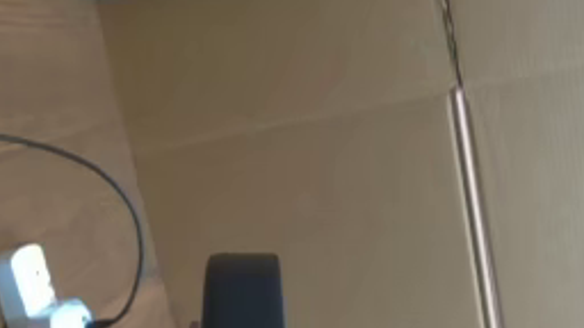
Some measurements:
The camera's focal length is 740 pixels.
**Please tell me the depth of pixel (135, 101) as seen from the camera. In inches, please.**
approx. 40.1 inches

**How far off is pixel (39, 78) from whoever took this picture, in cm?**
approx. 80.8 centimetres

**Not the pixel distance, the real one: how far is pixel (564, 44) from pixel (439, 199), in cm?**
approx. 23.9 centimetres

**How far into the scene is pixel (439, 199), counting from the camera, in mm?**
approx. 977 millimetres

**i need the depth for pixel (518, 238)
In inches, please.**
approx. 38.1 inches

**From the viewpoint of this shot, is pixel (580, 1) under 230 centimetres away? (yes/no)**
yes

